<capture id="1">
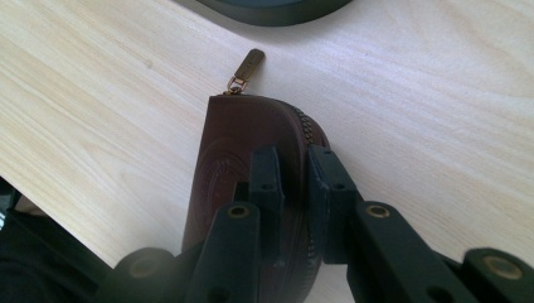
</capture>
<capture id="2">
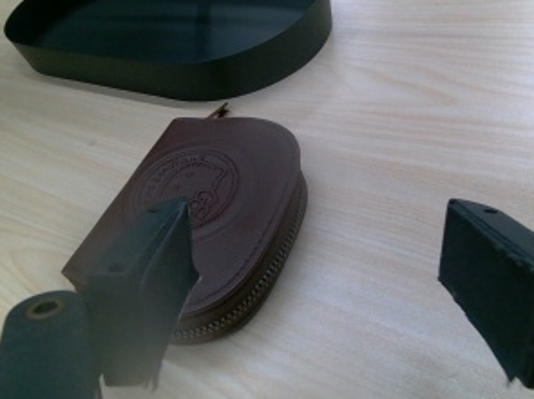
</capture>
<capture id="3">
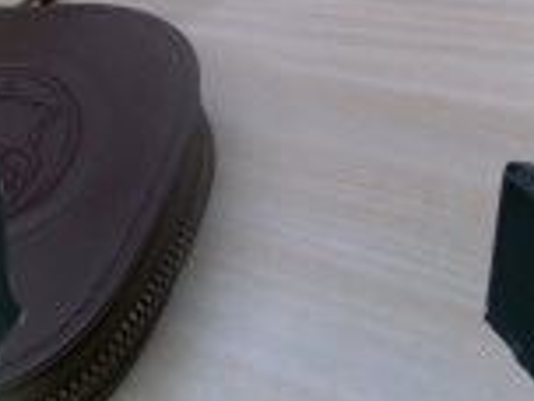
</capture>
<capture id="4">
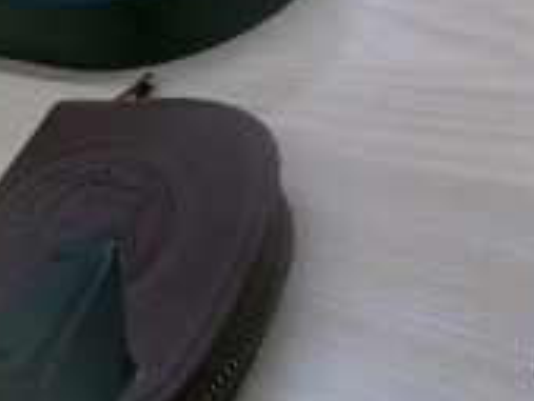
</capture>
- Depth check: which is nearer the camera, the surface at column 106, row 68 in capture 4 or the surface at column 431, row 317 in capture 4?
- the surface at column 431, row 317 in capture 4
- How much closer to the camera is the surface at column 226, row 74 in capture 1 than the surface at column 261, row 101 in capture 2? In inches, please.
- 3.0in
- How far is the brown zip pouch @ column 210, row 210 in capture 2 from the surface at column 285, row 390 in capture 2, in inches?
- roughly 3.0in
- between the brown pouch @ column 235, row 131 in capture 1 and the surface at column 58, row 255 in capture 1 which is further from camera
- the surface at column 58, row 255 in capture 1
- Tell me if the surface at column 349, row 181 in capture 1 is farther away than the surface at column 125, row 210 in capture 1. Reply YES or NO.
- NO
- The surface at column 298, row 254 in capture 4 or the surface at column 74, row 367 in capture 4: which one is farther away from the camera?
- the surface at column 298, row 254 in capture 4
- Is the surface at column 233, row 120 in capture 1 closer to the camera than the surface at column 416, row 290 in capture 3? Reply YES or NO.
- YES
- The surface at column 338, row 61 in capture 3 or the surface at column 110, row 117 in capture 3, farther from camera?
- the surface at column 338, row 61 in capture 3
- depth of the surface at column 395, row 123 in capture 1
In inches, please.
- roughly 5.9in
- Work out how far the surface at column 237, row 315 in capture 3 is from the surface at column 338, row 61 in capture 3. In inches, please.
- roughly 3.1in
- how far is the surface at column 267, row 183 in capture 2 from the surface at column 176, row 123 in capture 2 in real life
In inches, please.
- roughly 2.9in
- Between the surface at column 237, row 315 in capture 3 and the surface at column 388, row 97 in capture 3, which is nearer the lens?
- the surface at column 237, row 315 in capture 3
